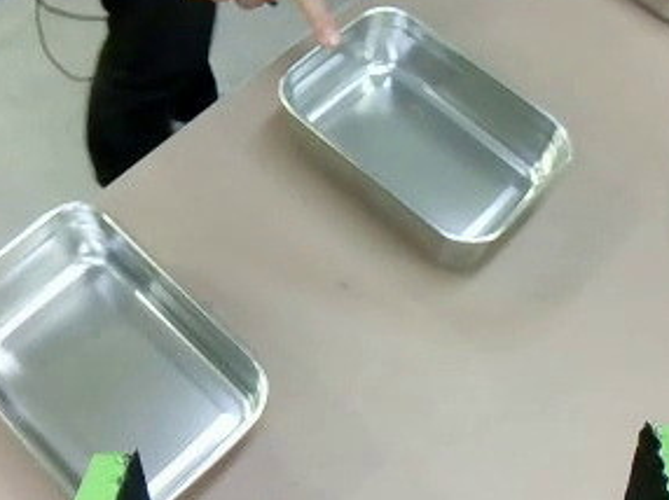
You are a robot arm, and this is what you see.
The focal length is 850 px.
Input: What's nearer the camera in this picture, pixel (x=69, y=43) or pixel (x=578, y=230)?
Output: pixel (x=578, y=230)
Input: Tell me how much more distant pixel (x=576, y=71) is than pixel (x=326, y=440). Give it in m.
Output: 0.150
Input: Find the depth of pixel (x=440, y=328). Give it in m.
Output: 0.548
Input: How far do you reckon pixel (x=326, y=440) is from pixel (x=576, y=71) in m?
Output: 0.362
